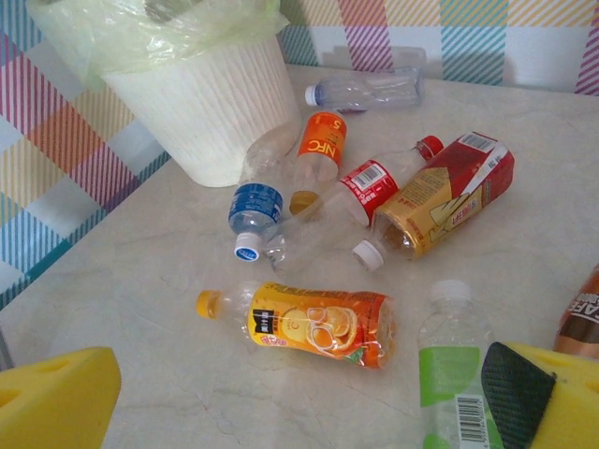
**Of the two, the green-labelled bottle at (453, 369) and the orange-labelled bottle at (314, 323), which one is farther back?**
The orange-labelled bottle is further away.

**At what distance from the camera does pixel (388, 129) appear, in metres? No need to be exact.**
It's about 0.53 metres away.

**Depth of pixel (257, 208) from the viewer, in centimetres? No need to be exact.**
Roughly 44 centimetres.

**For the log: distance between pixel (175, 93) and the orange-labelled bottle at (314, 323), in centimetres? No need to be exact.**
32 centimetres

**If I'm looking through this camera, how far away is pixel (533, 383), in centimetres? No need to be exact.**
About 7 centimetres from the camera.

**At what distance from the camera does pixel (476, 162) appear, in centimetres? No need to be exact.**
About 36 centimetres from the camera.

